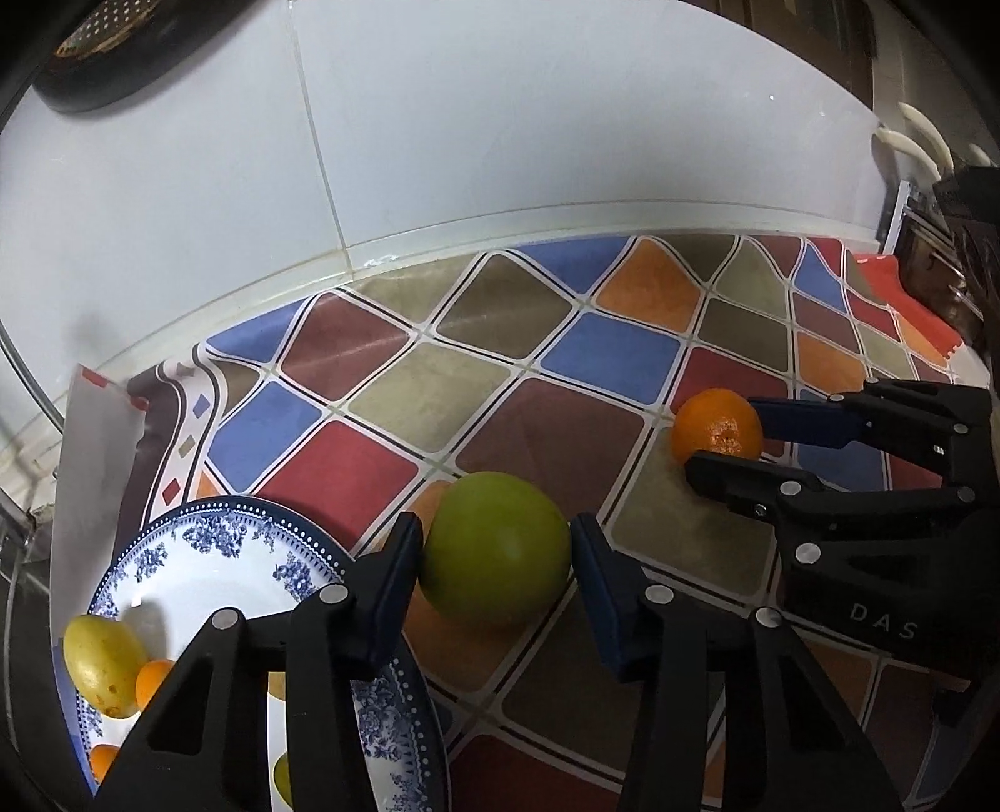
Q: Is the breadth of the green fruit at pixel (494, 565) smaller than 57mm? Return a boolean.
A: true
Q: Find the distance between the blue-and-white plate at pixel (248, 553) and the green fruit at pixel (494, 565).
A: around 115mm
